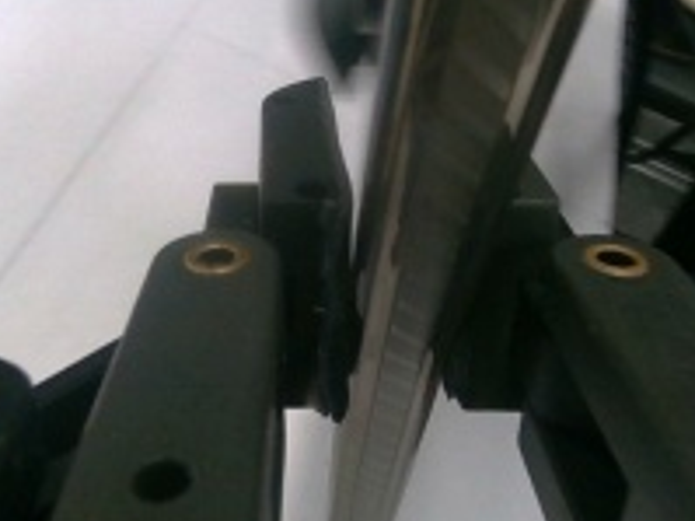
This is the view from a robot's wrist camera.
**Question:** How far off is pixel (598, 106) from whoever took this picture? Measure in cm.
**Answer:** 36.9

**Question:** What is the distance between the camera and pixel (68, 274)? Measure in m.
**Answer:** 0.234

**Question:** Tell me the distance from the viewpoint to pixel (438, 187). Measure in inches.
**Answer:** 2.8

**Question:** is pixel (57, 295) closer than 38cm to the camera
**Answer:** Yes

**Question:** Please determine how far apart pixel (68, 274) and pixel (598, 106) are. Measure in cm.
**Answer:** 26.1

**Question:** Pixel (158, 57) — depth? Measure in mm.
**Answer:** 294

